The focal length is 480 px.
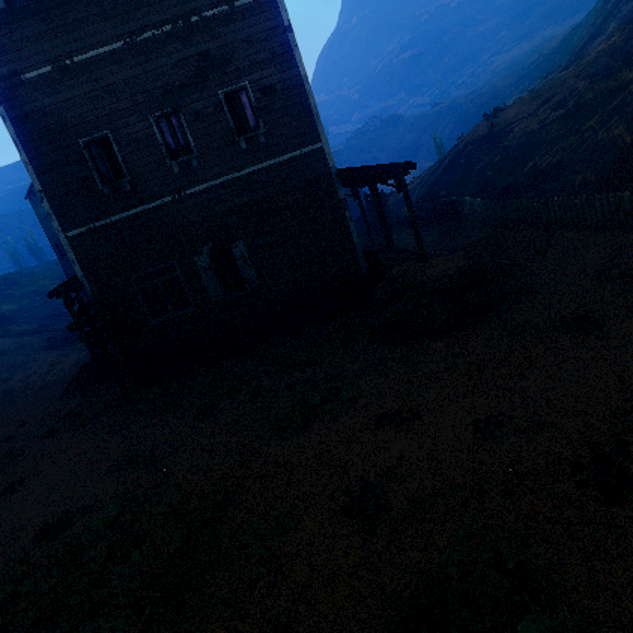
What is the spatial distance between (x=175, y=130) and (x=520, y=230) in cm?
1457

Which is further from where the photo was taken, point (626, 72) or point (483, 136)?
point (483, 136)

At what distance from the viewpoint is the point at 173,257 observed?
1413 cm

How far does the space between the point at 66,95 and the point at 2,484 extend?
33.0ft

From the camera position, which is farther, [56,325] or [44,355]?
[56,325]

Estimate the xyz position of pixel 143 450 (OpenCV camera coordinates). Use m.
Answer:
(-3.67, 2.84, 10.04)

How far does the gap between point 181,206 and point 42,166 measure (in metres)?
3.76

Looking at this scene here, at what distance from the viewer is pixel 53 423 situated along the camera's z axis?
14.7 meters

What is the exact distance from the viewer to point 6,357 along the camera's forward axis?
34.9m

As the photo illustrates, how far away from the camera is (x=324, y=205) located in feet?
47.3

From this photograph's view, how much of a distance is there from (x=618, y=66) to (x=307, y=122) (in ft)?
69.6

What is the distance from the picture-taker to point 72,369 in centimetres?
2291

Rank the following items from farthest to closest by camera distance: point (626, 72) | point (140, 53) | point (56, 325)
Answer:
1. point (56, 325)
2. point (626, 72)
3. point (140, 53)

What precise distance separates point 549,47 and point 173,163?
74293 mm

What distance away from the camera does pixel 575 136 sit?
21.8 metres

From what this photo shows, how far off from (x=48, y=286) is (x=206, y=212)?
51914 mm

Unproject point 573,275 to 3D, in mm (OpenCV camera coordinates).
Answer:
(5972, -932, 11321)

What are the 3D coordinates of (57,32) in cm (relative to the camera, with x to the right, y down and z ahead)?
(-668, -731, 1268)

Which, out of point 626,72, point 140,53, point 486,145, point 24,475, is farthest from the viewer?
point 486,145

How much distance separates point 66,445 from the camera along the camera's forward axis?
39.5ft

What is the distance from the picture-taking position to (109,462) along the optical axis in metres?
10.1

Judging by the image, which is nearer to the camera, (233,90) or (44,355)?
(233,90)

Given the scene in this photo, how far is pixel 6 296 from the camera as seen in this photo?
2195 inches
